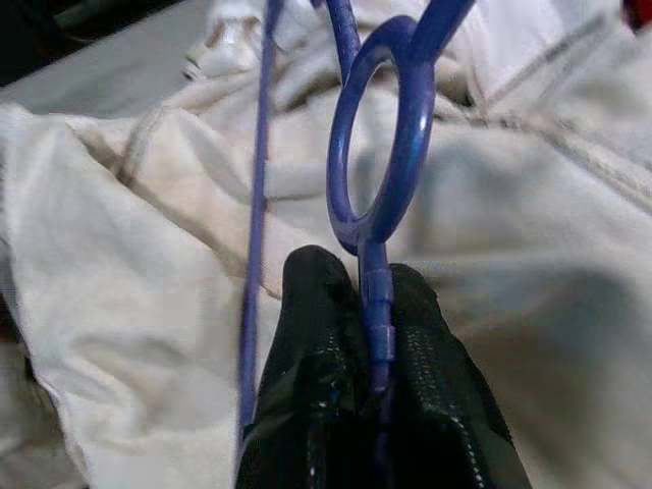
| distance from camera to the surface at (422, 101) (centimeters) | 6.3 |
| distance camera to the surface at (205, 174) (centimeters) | 17.7 |
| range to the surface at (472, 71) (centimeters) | 15.3 |
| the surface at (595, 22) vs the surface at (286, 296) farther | surface at (595, 22) |
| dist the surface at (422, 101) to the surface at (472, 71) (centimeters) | 10.7 |
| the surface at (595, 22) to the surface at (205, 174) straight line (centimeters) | 16.1 |
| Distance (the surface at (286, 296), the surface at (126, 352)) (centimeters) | 9.6 |
